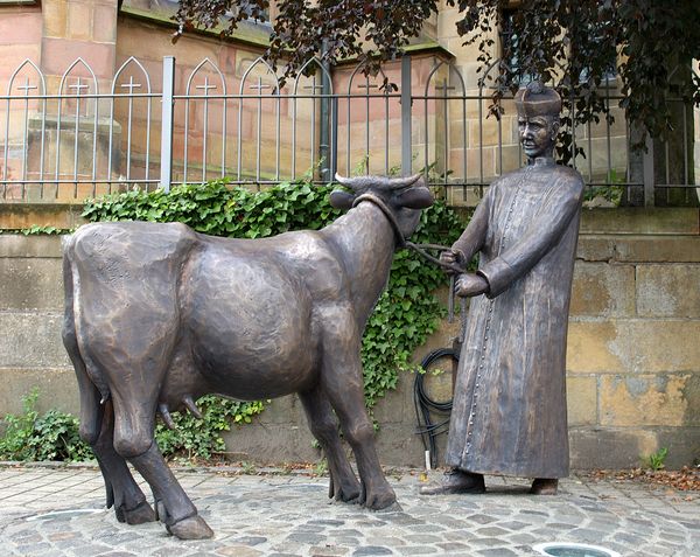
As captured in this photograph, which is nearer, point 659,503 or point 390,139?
point 659,503

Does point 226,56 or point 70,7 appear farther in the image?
point 226,56

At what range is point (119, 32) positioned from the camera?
31.9 feet

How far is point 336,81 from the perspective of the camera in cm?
1098

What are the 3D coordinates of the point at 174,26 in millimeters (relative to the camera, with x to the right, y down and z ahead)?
(-2265, -3251, 10078)

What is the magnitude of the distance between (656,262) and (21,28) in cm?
751

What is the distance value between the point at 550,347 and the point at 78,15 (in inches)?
289

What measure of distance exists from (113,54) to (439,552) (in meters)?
7.92

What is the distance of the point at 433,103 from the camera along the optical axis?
9.88m

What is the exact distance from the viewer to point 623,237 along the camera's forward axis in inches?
258

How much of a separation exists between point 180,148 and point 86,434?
670 cm

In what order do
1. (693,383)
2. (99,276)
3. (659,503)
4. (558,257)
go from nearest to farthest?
(99,276), (558,257), (659,503), (693,383)

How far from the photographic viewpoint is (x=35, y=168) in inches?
320

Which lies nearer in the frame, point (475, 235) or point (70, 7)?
point (475, 235)

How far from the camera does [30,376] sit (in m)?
6.80

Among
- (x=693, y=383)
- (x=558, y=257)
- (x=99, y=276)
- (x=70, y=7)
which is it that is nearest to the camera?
(x=99, y=276)

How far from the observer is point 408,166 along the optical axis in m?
6.87

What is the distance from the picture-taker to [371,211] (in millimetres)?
3584

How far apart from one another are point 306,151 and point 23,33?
377 cm

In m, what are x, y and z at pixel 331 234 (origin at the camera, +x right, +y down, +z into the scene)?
(-0.08, -0.20, 3.57)

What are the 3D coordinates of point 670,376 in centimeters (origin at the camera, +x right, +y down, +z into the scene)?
(263, 80, 641)

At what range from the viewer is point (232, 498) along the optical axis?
3.76 meters

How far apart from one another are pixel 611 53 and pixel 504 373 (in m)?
3.77
